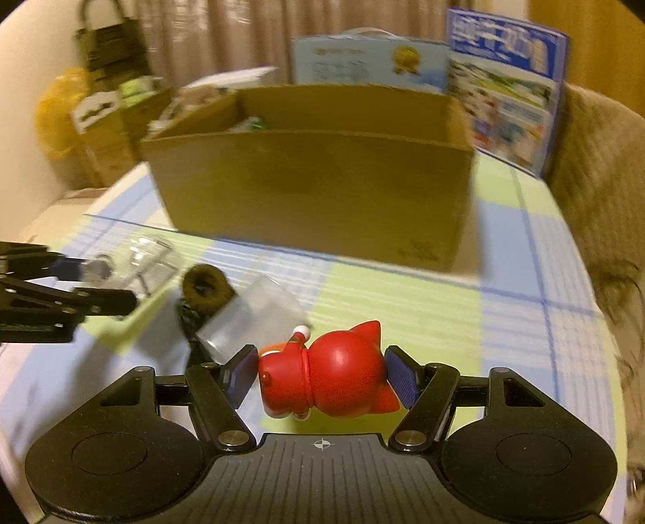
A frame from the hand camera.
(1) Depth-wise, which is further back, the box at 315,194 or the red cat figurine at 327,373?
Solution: the box
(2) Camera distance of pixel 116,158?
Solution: 99.5 centimetres
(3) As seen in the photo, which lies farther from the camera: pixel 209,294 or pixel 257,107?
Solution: pixel 257,107
